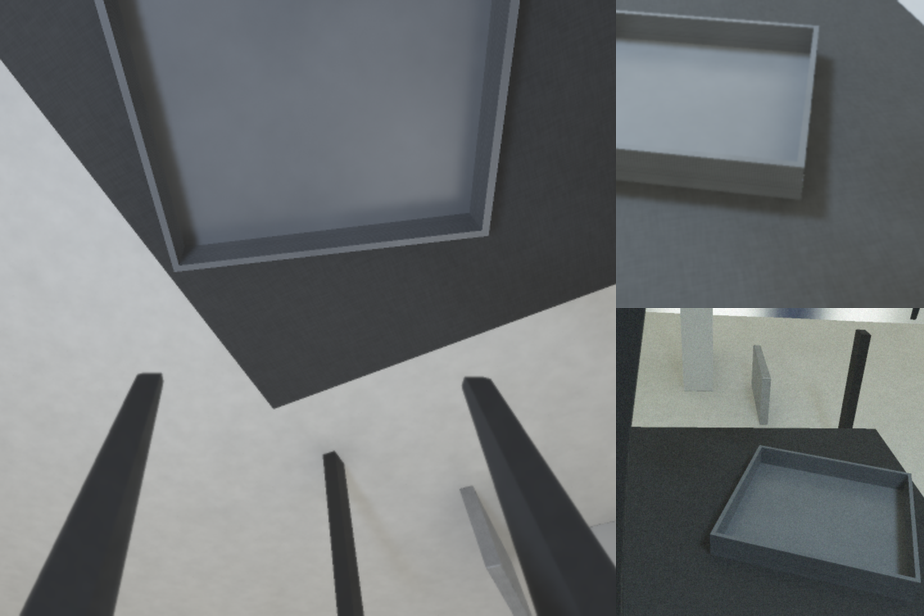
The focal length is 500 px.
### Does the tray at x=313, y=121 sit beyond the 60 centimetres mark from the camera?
Nope.

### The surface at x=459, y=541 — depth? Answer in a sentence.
It's 219.2 centimetres away.

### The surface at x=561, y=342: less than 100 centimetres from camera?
Nope.

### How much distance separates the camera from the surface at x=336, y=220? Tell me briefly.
Depth: 44.5 centimetres.

